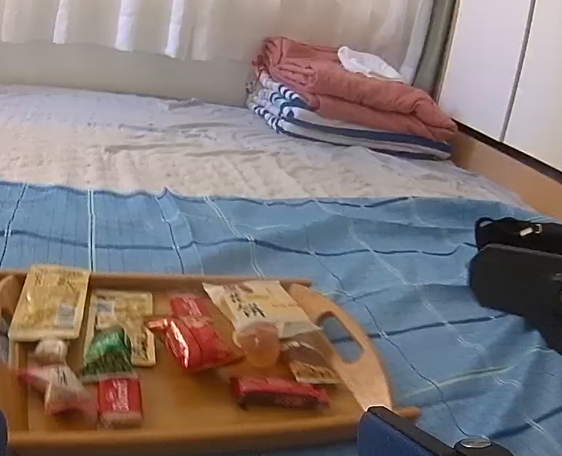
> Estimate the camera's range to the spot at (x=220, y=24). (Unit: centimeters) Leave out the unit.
167.9
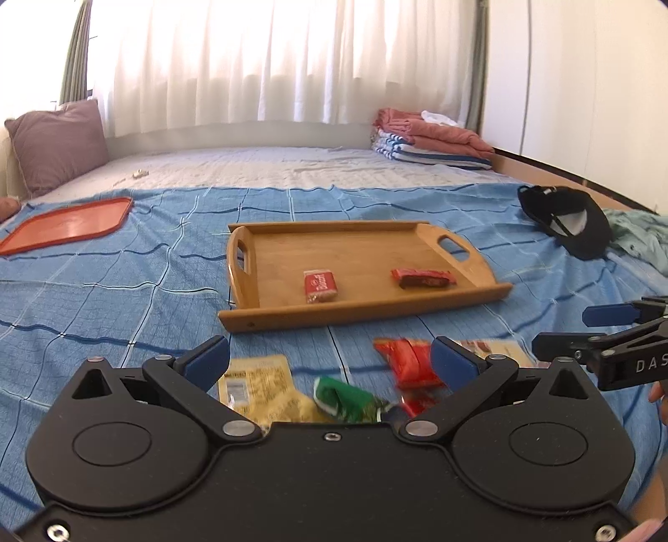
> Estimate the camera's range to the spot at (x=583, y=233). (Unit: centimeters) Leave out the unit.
58.4
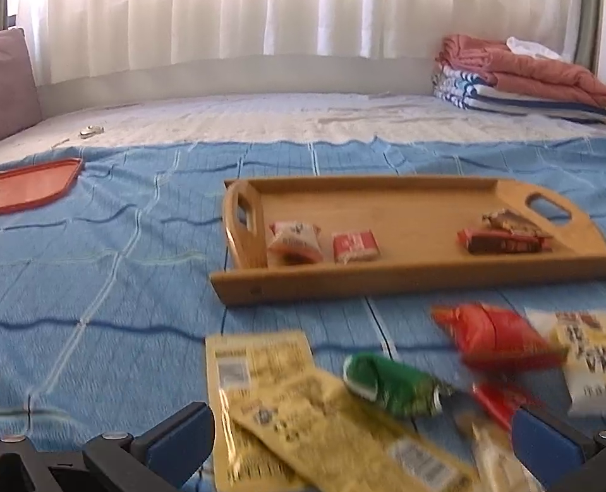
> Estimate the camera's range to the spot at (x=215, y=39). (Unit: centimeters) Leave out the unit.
157.7
